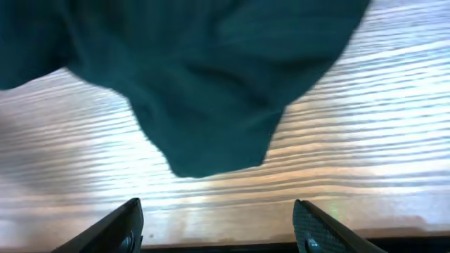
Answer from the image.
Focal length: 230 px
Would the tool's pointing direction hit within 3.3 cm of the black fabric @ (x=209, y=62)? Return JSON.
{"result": false}
